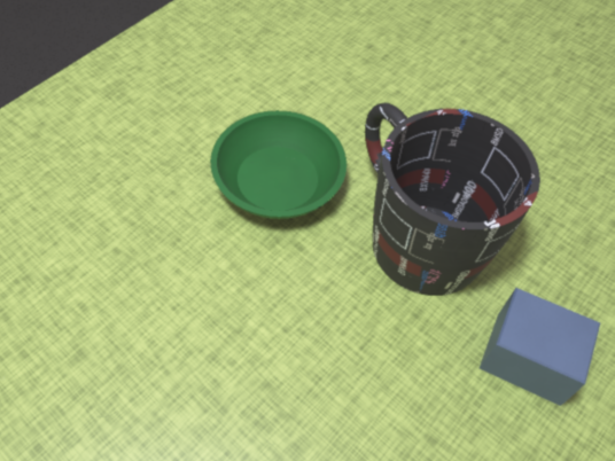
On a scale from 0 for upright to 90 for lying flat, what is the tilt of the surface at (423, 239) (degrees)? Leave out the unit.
2
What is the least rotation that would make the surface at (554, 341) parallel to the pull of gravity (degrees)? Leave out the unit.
90
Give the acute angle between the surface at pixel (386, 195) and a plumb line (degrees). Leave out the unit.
2
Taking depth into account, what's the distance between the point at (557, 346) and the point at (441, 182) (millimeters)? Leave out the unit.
121
